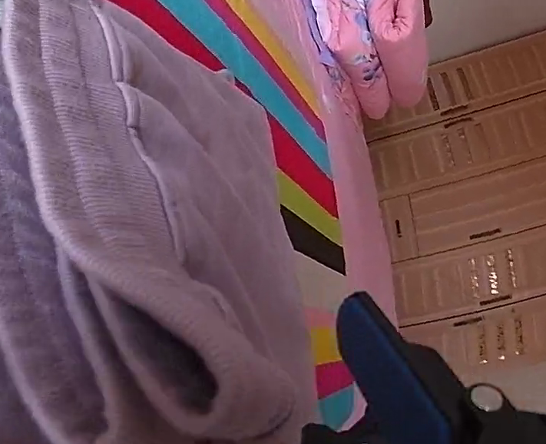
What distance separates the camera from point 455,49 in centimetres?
283.4

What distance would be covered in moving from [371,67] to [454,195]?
137.0cm

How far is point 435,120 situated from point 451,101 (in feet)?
0.569

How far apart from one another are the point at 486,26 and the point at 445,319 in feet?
5.822

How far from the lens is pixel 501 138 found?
267.2cm

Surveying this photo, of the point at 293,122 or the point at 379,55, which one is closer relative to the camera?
the point at 293,122

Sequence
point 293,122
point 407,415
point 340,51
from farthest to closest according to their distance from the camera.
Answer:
point 340,51
point 293,122
point 407,415

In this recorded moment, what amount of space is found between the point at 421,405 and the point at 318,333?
1.552 feet

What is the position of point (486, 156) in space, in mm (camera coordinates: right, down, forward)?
(1343, -353, 2702)

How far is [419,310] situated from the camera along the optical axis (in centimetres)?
269.9

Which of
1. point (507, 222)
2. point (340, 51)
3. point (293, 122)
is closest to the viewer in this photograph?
point (293, 122)

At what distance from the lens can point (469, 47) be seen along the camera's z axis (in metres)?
2.823

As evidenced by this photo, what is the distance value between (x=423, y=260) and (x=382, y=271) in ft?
3.679

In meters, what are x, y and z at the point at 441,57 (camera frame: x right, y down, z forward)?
(1.181, -1.026, 2.898)

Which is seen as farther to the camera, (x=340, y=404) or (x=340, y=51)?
(x=340, y=51)

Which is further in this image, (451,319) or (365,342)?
(451,319)

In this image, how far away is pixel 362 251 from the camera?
1442mm

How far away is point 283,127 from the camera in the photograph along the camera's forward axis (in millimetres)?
558

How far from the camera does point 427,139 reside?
9.528 feet

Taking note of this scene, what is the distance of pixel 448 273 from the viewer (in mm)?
2673

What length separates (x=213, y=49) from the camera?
1.340 ft

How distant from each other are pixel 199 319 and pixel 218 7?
1.336ft

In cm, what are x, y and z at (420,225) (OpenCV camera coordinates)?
(91.3, 3.8, 281.6)
